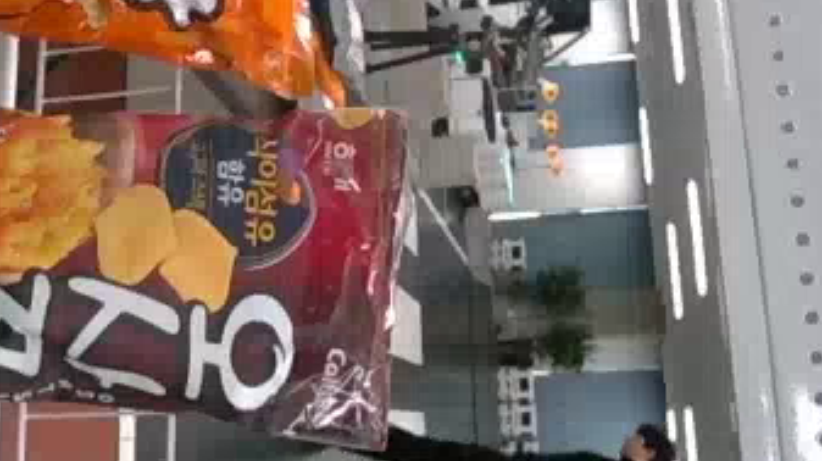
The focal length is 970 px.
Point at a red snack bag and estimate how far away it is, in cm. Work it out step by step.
Position in the image: (137, 262)
Edges: (114, 404), (131, 116)
Size in pixels = √((131 − 114)² + (404 − 116)²) = 289 px
Actual size ≈ 12.0 cm
Depth = focal length × actual size ÷ size in pixels = 970 × 12.0 ÷ 289 = 40.3 cm
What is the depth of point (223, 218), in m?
0.404
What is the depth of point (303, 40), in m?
0.472
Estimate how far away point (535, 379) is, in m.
8.066
